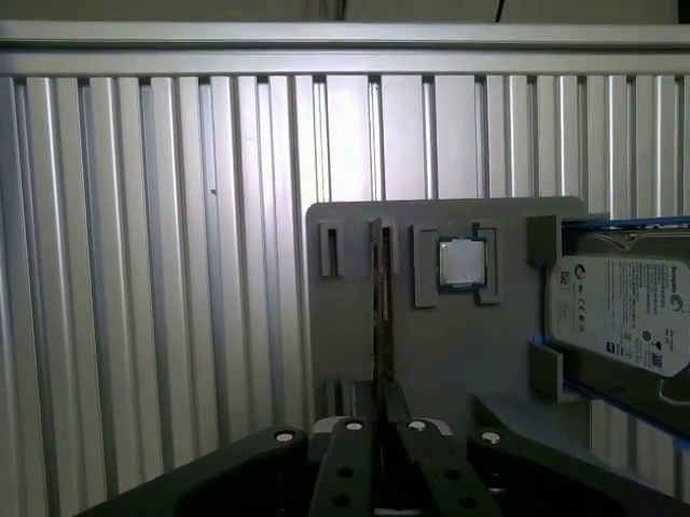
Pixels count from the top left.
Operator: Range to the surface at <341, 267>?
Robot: 29.0 cm
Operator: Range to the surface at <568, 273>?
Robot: 27.8 cm
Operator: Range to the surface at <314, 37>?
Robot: 29.6 cm
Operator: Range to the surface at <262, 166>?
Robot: 29.8 cm
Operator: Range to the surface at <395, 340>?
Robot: 30.1 cm
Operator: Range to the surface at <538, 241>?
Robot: 29.3 cm
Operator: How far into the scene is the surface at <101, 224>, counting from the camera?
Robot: 29.0 cm
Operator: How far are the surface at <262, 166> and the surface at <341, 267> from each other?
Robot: 9.0 cm
